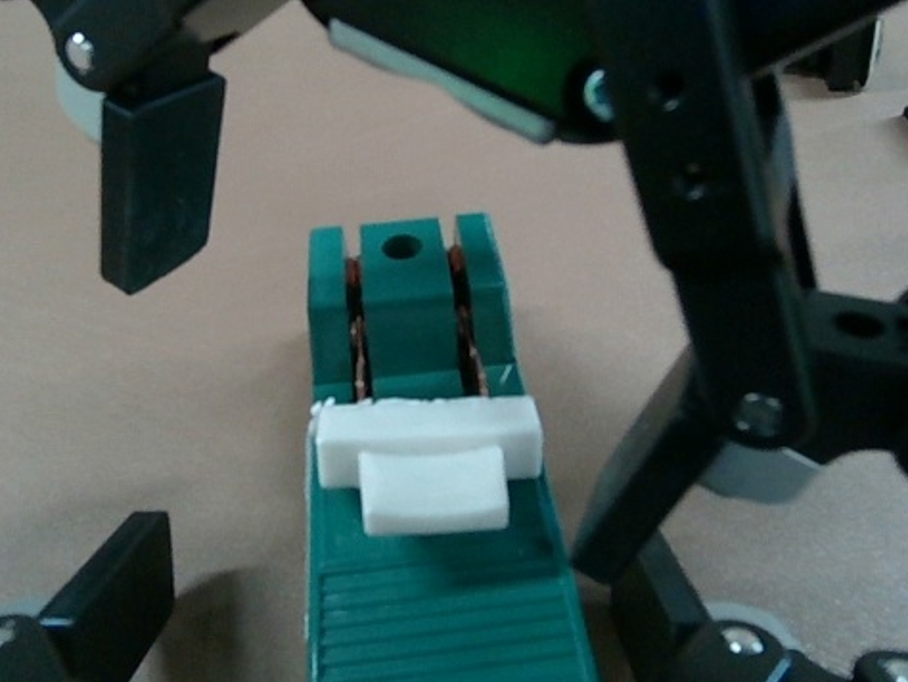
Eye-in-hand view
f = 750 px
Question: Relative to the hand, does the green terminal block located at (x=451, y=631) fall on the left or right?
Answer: Right

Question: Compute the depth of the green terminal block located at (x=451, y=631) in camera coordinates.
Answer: 115 millimeters

